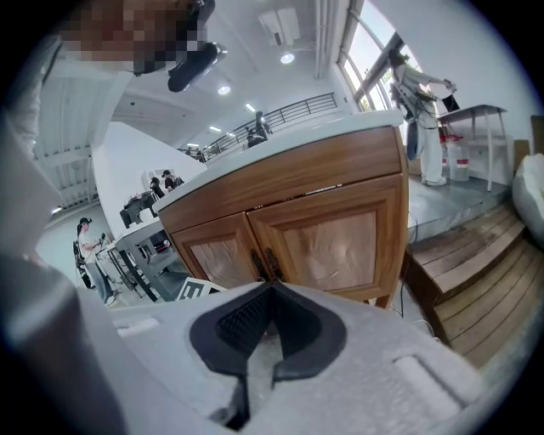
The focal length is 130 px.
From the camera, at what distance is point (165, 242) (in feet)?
5.940

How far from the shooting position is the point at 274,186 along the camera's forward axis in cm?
21.0

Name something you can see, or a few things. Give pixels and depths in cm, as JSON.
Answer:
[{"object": "whole cabinet", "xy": [306, 230], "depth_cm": 22.8}]

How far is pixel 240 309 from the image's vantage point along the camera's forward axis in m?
0.069

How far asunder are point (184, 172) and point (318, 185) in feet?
16.067

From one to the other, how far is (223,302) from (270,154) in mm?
202

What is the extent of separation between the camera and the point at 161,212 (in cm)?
30.2

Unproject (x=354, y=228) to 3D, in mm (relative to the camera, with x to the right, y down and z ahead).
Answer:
(144, 18, 206)

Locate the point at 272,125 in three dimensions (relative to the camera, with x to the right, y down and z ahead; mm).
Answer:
(-24, -4305, 5176)

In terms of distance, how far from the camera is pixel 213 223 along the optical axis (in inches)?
10.54

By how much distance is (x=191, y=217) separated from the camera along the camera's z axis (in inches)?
10.92

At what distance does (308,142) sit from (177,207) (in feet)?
1.069

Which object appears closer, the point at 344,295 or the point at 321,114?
the point at 344,295

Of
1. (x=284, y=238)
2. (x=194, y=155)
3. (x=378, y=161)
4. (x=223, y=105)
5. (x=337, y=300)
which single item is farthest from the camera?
(x=194, y=155)

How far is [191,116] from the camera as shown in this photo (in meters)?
4.097

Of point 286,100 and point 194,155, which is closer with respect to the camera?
point 286,100

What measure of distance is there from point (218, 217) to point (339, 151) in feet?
0.833

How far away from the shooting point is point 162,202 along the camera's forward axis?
0.288 metres
